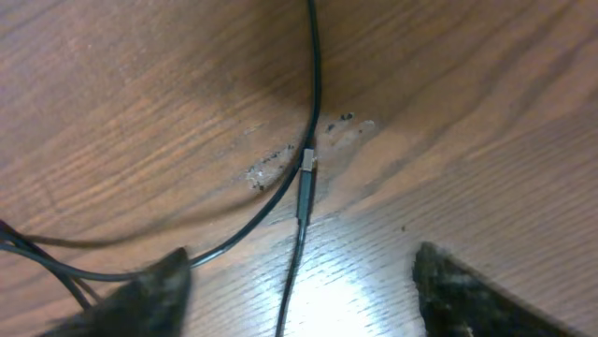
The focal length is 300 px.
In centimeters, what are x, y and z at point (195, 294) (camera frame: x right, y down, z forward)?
(-6.6, 8.3, 19.7)

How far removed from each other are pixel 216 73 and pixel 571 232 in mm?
223

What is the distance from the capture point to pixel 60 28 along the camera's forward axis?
18.8cm

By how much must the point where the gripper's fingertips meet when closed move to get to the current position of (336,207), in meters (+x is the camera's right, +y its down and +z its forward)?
(0.024, -0.011, 0.087)

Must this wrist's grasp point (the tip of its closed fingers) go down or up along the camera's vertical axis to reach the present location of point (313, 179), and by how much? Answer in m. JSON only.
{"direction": "up", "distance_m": 0.028}

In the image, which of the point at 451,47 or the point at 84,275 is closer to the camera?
the point at 451,47

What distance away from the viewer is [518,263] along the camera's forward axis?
174mm

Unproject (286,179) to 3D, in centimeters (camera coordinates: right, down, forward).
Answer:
(-0.6, 0.7, 18.3)

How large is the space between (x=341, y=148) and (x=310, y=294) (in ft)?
0.303

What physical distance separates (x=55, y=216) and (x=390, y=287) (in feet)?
0.733

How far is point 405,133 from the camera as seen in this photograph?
17.3cm

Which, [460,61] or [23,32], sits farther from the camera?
[23,32]

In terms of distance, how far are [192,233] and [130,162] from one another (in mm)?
60

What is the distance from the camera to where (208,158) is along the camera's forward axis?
18.7cm

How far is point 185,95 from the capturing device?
0.605 feet

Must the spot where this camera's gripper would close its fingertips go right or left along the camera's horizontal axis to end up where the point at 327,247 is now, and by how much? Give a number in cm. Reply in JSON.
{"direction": "right", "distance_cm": 1.9}

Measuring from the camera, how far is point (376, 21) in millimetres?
169

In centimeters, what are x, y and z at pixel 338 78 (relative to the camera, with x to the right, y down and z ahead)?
(2.4, -5.1, 17.4)

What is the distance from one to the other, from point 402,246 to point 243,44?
0.498 feet

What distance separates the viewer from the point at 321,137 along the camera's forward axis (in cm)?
17.8

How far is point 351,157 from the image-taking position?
17.8 cm

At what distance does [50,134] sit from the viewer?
7.73 inches

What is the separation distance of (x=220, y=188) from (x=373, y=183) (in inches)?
3.66

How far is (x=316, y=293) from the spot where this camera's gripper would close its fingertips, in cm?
10.4

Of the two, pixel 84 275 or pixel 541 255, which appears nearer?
pixel 541 255
